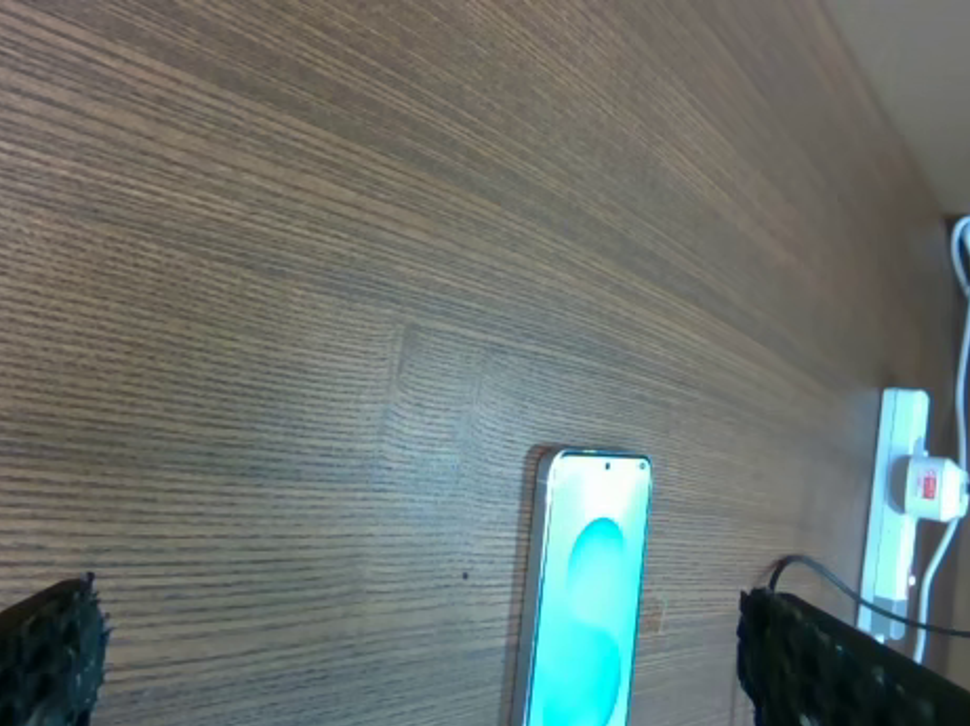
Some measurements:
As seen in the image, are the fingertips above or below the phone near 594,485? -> below
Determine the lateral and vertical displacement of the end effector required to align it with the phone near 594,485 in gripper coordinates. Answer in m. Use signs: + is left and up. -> [-0.062, -0.080]
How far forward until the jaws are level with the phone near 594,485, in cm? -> 14.9
